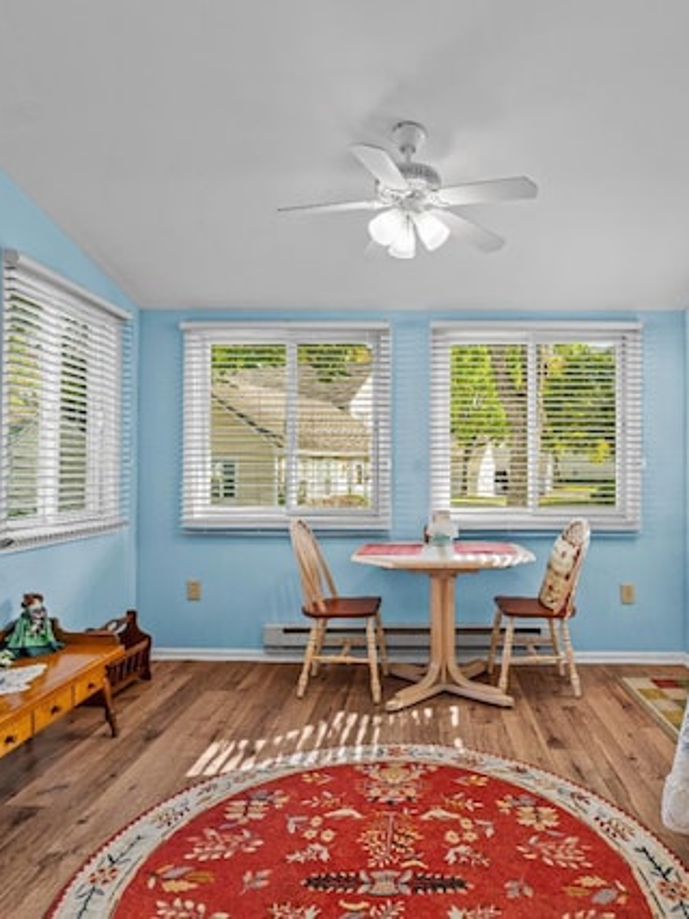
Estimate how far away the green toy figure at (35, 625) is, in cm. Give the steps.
Edges: (31, 592), (31, 657)
Actual size ≈ 28.4 cm
Apparent size = 657 − 592 = 65 px
Focal length ≈ 640 px
Depth = focal length × actual size ÷ apparent size = 640 × 28.4 ÷ 65 = 279.6 cm
